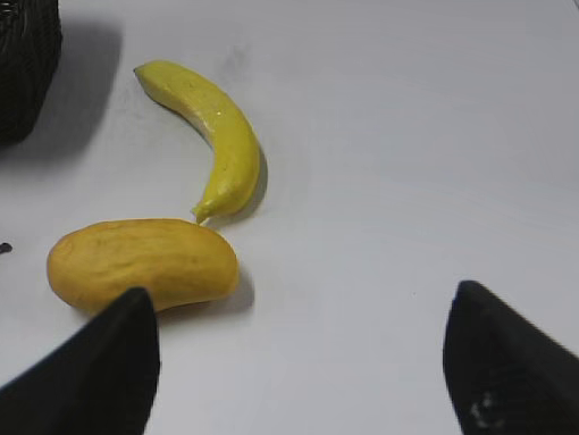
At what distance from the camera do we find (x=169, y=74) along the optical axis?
0.45 metres

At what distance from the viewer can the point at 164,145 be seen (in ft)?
1.43

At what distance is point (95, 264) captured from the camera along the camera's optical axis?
0.31m

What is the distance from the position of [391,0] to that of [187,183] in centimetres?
28.0

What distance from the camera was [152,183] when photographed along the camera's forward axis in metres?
0.41

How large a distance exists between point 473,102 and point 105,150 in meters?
0.29

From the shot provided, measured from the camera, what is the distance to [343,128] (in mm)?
441

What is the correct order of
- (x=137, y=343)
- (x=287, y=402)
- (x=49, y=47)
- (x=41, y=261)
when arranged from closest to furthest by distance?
(x=137, y=343) → (x=287, y=402) → (x=41, y=261) → (x=49, y=47)

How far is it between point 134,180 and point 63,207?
52mm

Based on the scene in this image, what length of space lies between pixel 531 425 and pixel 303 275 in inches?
11.17

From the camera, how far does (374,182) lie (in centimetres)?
40.6

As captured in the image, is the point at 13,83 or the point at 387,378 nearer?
the point at 387,378

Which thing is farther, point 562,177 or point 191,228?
point 562,177

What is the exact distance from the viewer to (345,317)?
34.4cm

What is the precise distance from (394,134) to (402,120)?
0.66 inches

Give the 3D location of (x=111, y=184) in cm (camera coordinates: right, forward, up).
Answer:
(-13.0, 41.6, 2.4)

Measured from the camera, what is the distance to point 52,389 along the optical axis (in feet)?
0.27

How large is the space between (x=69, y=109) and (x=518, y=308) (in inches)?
14.77

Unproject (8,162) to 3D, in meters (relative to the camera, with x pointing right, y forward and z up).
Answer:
(-0.213, 0.434, 0.041)

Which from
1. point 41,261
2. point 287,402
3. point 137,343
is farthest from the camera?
point 41,261

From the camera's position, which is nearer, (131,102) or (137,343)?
(137,343)

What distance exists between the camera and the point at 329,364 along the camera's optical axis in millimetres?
327

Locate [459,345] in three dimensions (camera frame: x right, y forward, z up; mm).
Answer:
(34, 111, -26)
